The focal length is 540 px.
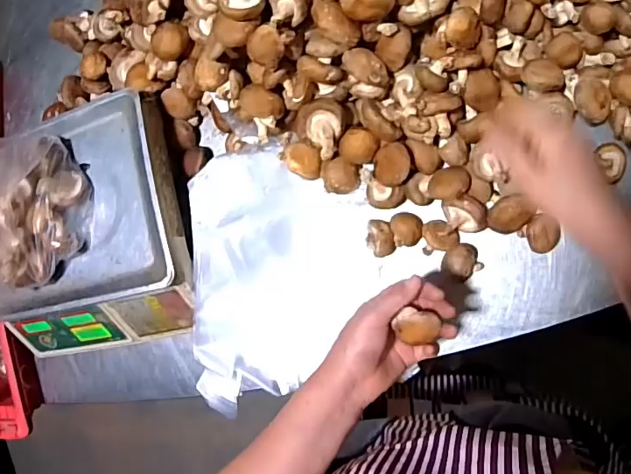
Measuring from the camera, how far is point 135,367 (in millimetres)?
730

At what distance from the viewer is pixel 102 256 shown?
25.08 inches

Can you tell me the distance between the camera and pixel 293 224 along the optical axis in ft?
2.168

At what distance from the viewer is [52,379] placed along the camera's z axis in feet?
2.538

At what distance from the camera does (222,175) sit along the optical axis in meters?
0.630

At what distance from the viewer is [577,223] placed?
38.7 centimetres

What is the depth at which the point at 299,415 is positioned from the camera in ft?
1.516

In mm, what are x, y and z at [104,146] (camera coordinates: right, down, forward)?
(-269, -105, 641)

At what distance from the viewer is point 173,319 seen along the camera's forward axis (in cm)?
67.8

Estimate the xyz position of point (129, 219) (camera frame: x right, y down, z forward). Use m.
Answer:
(-0.226, -0.015, 0.630)

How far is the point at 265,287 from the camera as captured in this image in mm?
652

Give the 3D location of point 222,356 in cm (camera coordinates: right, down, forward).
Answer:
(-11.8, 15.4, 67.0)
